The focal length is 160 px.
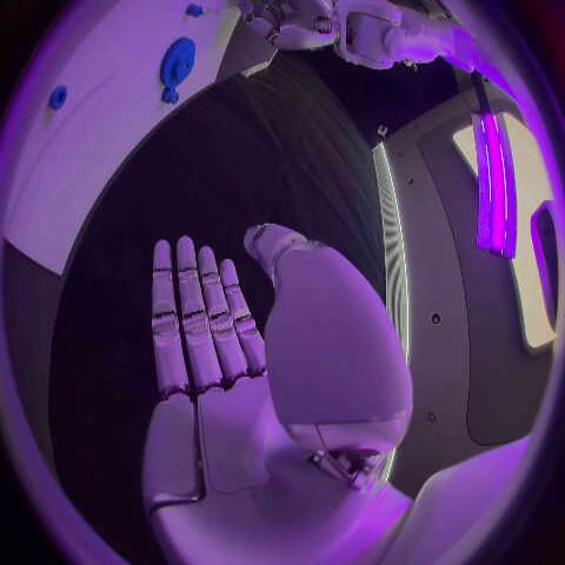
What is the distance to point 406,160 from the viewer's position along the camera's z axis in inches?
59.40

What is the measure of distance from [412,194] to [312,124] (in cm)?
139.4

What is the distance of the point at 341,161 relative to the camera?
4.093 feet

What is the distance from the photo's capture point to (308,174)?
928 mm

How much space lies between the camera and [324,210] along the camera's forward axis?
969 mm

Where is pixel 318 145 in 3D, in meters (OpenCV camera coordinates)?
(0.319, -0.867, 1.056)

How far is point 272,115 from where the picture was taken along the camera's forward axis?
2.648ft

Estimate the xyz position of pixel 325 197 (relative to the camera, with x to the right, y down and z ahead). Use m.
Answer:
(0.324, -0.467, 1.001)

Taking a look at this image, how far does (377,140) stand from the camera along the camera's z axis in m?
2.012

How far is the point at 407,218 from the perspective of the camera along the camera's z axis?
142.1 centimetres

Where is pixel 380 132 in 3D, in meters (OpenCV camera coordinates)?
(1.722, -2.016, 1.875)

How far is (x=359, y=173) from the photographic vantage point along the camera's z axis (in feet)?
4.791

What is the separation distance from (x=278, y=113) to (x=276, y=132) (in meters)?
0.187

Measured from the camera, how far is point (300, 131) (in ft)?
3.132
